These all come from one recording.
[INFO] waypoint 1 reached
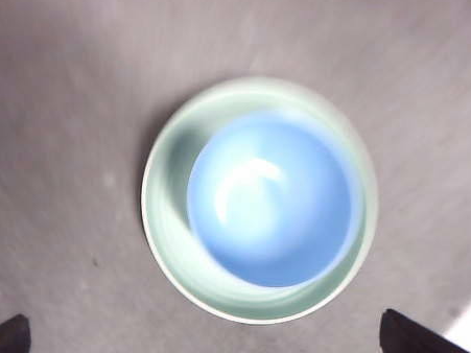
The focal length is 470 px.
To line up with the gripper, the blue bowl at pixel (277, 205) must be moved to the left in this image.
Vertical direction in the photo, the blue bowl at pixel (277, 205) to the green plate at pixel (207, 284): down.
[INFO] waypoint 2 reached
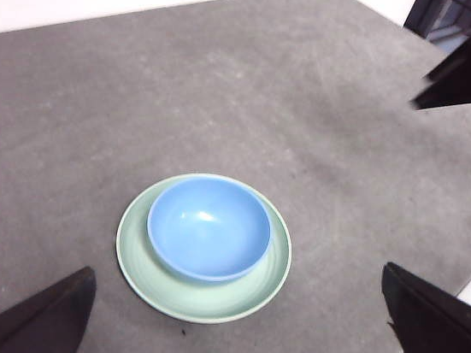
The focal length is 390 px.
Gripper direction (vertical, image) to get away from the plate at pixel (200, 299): up.
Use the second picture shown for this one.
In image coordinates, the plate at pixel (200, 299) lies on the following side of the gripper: left.
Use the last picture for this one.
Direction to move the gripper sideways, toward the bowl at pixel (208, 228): left.
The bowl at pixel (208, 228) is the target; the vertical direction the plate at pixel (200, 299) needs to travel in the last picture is up.
